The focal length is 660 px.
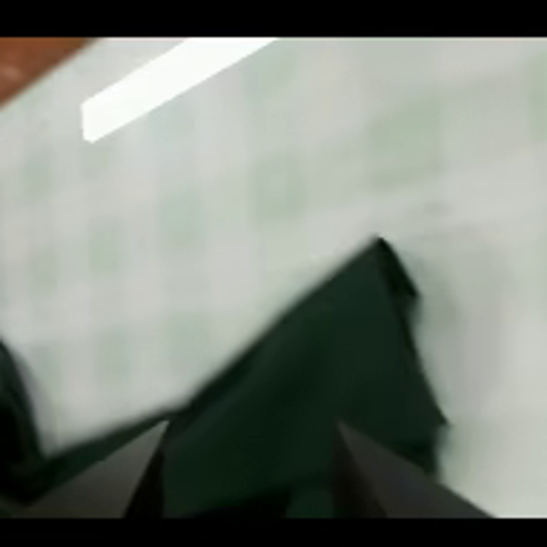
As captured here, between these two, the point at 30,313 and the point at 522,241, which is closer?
the point at 522,241

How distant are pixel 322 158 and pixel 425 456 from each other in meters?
0.158

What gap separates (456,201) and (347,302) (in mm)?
69

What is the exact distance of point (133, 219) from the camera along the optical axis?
0.439 meters

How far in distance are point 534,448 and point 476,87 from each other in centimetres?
15.9

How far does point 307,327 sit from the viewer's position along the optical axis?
337 millimetres

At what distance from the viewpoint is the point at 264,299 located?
14.65 inches

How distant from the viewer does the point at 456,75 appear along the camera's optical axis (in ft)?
1.001

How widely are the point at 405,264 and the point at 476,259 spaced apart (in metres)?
0.034

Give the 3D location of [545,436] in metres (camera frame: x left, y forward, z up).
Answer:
(-0.115, 0.280, -0.069)

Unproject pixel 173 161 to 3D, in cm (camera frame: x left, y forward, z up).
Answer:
(6.3, 41.6, 7.0)

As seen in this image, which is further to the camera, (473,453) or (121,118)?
(121,118)

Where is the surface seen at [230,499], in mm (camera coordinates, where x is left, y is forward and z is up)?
(24, 353, -124)

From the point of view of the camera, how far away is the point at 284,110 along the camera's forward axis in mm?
363

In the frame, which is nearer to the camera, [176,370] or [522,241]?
[522,241]

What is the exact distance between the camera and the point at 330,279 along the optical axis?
1.098ft

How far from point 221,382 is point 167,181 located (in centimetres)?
13.3

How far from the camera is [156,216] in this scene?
1.394ft

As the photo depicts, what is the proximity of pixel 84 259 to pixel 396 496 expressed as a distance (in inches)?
14.76

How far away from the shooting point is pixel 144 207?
0.432m

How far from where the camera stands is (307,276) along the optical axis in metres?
0.353
